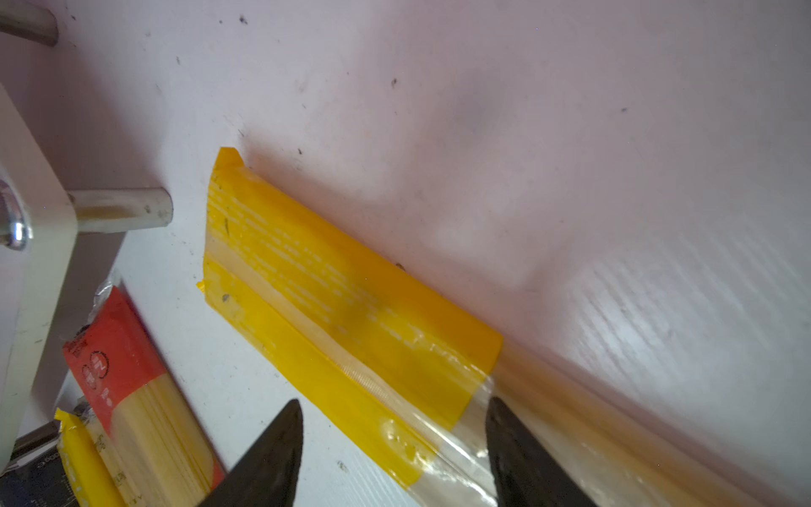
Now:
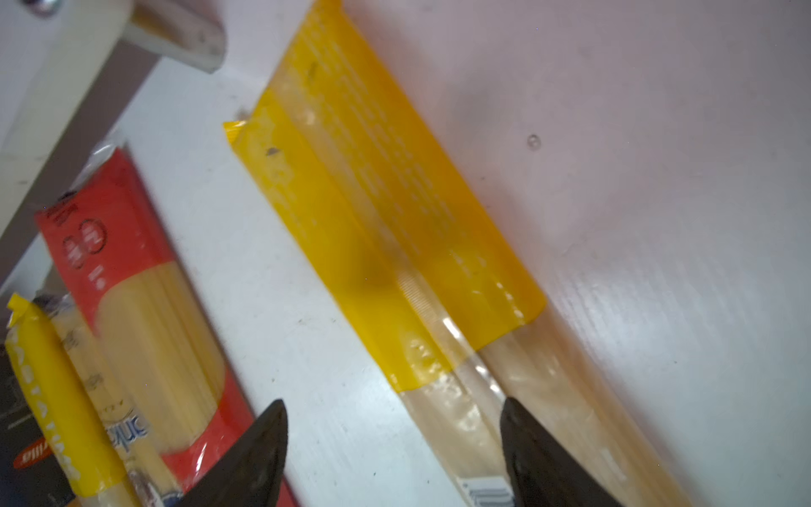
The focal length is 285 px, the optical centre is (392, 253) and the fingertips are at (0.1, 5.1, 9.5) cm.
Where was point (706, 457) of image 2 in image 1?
out of view
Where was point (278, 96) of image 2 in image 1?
[212, 254]
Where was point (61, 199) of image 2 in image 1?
[78, 333]
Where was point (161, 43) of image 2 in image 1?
[120, 224]
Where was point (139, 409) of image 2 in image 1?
[151, 503]
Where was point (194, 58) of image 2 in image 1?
[149, 223]
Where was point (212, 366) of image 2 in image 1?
[200, 462]
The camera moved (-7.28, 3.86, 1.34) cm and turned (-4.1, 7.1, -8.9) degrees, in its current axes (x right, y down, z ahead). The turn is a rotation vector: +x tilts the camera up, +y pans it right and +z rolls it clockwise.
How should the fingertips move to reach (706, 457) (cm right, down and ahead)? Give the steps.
In image 1: out of view, so can't triangulate
Depth by eye ≈ 12.1 cm
Right of the camera ≈ 13.4 cm
Down from the camera ≈ 8.1 cm
Offset = (right, down, depth) − fingertips = (13.4, 8.1, 12.1) − (0.1, 5.1, 9.5) = (13.3, 3.0, 2.6) cm
Between the fingers? no
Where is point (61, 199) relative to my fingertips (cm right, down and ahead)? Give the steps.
In image 1: (78, 333)
Lens distortion: small
With the camera's turn undone = (78, 333) rotated by (4.1, -7.1, 8.9) degrees = (-17, 263)
Disparity in x = -17 − 61 = -78 px
Pixels from centre = -17 − 392 = -409 px
Depth = (focal length × move right − pixels from centre × move ahead) / disparity = (285 × (-7.28) − (-409) × 1.34) / (-78) = (-2074.8 − (-548.06)) / (-78) = -1526.74 / (-78) = 19.6 cm
Right of the camera ≈ -22.9 cm
Down from the camera ≈ -3.5 cm
Offset = (right, down, depth) − fingertips = (-22.9, -3.5, 19.6) − (0.1, 5.1, 9.5) = (-23.0, -8.6, 10.1) cm
Between the fingers? no
